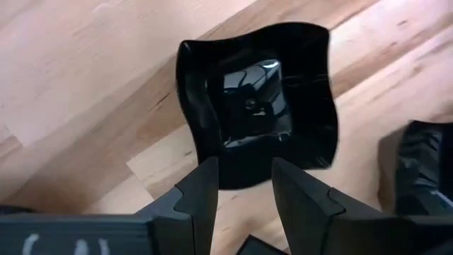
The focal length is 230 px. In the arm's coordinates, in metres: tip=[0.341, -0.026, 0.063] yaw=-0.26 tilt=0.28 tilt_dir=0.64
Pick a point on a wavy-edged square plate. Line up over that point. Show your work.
Wavy-edged square plate: pixel (255, 106)
Going straight down, the gripper lands at: (235, 153)
Gap right in the image ~ 0.012 m
Gap up in the image ~ 0.028 m
Image right, in the arm's axes = (cos(yaw), sin(yaw)) = (cos(-0.26), sin(-0.26)) = (0.966, -0.257)
Image up, in the arm's axes = (-sin(yaw), cos(yaw)) = (0.257, 0.966)
Move = gap right * image right + gap up * image up = 0.012 * (0.966, -0.257) + 0.028 * (0.257, 0.966) = (0.019, 0.024) m
Target = tip + move = (0.341, -0.026) + (0.019, 0.024) = (0.360, -0.002) m
Distance to move = sqrt(0.019**2 + 0.024**2) = 0.031 m
Already lined up (within 0.02 m)? 0.031 >= 0.02, so no
